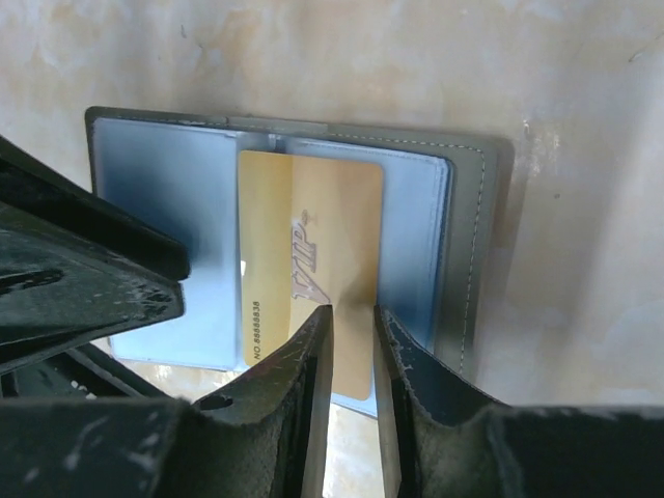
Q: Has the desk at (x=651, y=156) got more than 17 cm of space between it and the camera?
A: no
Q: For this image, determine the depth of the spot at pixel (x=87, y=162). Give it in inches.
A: 9.5 in
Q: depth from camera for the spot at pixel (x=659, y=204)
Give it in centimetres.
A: 10.5 cm
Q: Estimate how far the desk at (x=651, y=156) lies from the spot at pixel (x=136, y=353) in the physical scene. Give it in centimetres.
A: 20.1 cm
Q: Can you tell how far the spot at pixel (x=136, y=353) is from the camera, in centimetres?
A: 20.0 cm
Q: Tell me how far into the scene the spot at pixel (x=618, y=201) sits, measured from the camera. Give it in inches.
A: 4.3 in
